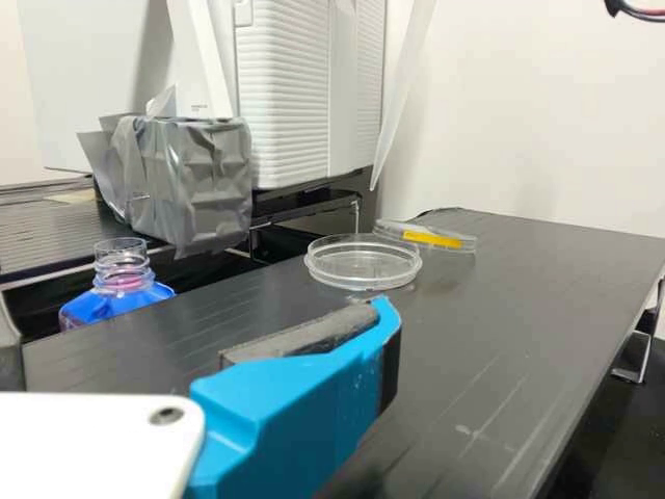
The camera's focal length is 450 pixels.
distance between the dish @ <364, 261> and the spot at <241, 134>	0.184m
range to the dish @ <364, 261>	0.393m
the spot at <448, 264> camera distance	0.397m
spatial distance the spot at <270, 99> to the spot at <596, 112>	0.424m
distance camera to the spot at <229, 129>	0.443m
